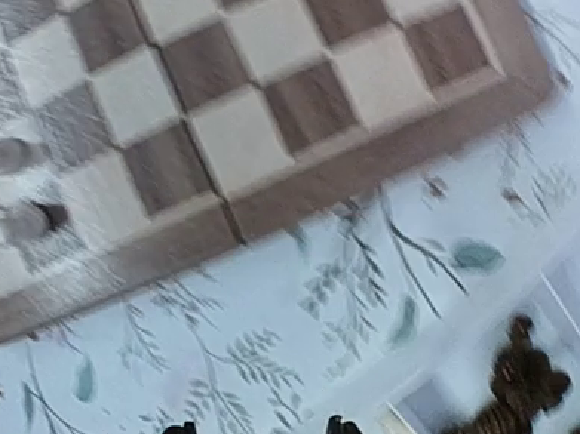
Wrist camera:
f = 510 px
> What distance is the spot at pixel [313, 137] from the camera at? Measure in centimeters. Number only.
18.5
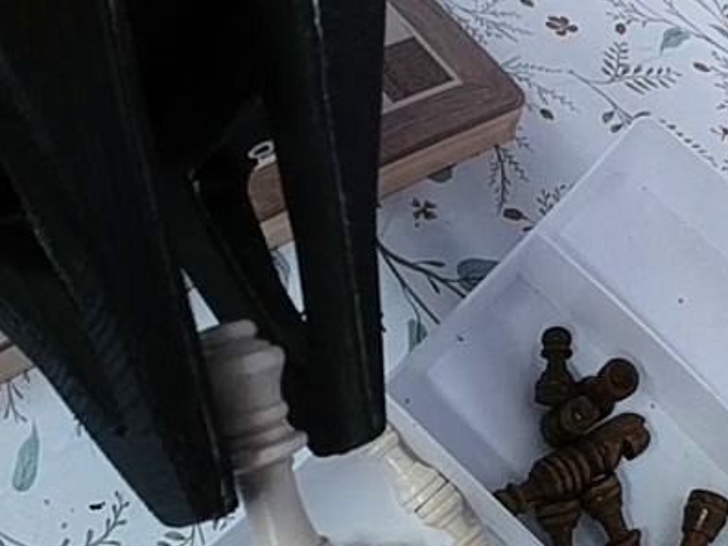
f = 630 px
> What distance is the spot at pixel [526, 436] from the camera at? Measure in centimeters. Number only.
21.4
